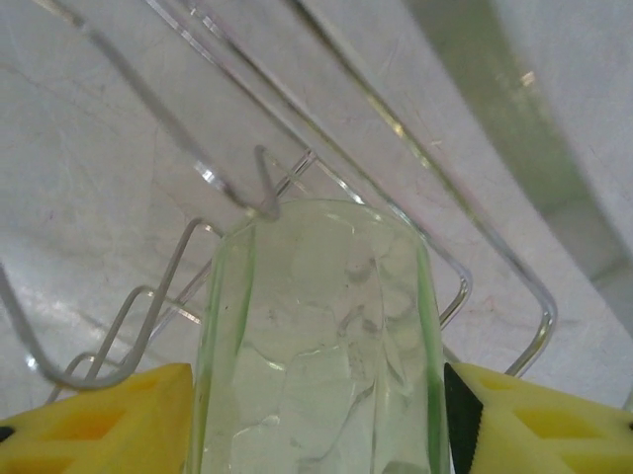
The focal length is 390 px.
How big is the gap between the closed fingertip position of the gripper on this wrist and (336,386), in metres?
0.006

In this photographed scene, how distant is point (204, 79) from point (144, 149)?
32 mm

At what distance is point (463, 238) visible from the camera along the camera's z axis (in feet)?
0.613

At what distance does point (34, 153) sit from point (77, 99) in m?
0.024

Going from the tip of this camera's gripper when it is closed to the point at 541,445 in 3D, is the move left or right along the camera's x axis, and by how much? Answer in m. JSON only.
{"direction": "right", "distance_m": 0.033}

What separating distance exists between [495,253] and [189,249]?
0.482ft

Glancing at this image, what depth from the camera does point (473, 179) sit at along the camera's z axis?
176mm

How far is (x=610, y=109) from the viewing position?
182 millimetres

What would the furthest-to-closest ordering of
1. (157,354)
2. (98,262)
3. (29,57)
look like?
1. (157,354)
2. (98,262)
3. (29,57)

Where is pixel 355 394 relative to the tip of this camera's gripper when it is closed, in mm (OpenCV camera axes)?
(9, 3, 2)

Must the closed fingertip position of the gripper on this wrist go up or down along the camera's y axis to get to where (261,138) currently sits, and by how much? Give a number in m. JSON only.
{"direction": "up", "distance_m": 0.072}

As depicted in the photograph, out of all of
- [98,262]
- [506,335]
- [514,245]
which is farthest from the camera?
[506,335]

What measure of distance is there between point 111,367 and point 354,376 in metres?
0.119

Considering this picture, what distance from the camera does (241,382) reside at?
0.094 m

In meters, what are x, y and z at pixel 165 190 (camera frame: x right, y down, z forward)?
(-0.054, -0.018, 0.144)

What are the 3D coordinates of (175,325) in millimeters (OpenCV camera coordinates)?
(-58, 37, 164)

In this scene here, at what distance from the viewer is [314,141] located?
0.151 metres

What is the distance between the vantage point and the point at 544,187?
0.618 feet

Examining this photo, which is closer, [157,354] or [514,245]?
[157,354]

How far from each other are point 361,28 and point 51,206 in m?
0.128

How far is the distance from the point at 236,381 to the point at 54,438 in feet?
0.127

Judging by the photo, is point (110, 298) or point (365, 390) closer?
point (365, 390)

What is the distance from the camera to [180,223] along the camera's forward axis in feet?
0.491

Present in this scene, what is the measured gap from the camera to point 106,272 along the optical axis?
14.9 centimetres

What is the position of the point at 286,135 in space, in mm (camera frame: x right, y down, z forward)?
(-10, -39, 148)

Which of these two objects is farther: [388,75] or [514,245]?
[514,245]

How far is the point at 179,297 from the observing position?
161 millimetres
